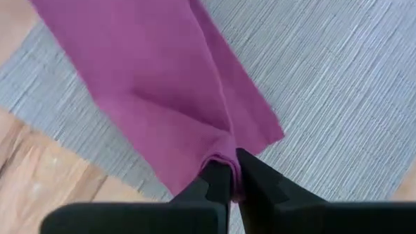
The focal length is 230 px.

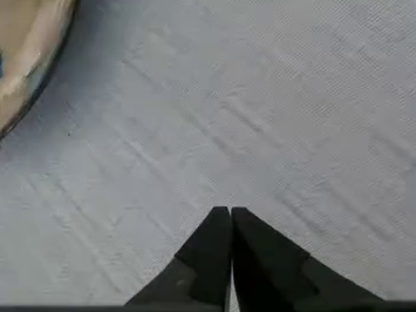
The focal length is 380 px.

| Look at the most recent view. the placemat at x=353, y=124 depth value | 151 mm |
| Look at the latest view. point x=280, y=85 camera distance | 162 mm |
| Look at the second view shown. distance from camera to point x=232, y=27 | 172 mm |
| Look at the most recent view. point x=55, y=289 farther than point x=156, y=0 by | 29 mm |
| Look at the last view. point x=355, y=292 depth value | 63 mm |
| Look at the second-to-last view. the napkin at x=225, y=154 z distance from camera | 92 mm |
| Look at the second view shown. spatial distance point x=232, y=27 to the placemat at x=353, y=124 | 68 mm |
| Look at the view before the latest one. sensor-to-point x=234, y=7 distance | 207 mm |
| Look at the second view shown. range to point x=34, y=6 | 209 mm |
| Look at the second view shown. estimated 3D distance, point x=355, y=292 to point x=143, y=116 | 147 mm |
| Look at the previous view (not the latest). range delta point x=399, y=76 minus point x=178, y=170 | 39 mm |
